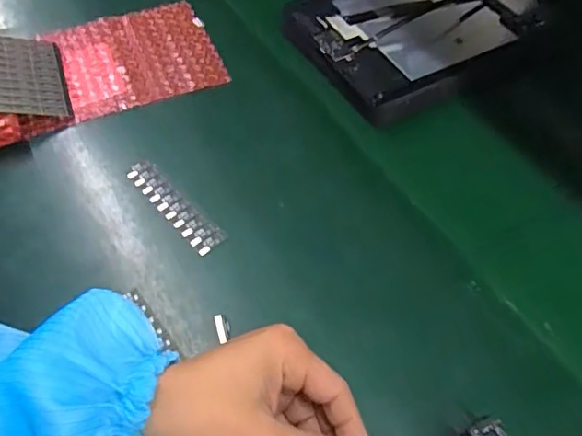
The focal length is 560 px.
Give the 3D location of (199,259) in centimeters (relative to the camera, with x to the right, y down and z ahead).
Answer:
(-6.4, 2.9, 38.8)

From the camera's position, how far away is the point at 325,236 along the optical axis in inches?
16.28

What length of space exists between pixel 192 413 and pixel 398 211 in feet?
0.777

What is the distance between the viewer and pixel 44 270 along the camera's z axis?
0.379 metres

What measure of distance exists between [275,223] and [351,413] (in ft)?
0.552

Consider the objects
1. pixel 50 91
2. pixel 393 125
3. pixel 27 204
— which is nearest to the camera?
pixel 27 204

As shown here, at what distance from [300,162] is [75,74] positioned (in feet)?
0.695

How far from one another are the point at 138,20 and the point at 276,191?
22.8cm

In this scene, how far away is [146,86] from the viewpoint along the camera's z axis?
1.538 ft

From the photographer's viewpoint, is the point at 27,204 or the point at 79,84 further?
the point at 79,84

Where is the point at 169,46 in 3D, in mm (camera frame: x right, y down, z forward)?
(-109, -154, 496)

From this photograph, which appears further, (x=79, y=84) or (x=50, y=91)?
(x=50, y=91)

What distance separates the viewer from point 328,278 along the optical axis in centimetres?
39.2

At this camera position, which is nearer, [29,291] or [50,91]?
[29,291]

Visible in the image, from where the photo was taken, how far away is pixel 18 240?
0.395 meters

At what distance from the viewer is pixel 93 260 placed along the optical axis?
1.253ft

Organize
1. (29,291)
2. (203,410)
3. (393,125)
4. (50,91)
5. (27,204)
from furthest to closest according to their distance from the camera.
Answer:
(50,91) → (393,125) → (27,204) → (29,291) → (203,410)

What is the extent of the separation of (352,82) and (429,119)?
0.073 meters

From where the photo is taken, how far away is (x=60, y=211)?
40.4 cm

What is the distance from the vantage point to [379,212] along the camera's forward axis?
42.8 cm

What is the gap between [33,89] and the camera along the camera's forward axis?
0.527 m

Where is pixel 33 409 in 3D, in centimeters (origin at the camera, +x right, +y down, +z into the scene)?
(-11.5, 8.5, 24.4)

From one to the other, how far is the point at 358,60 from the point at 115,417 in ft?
1.148
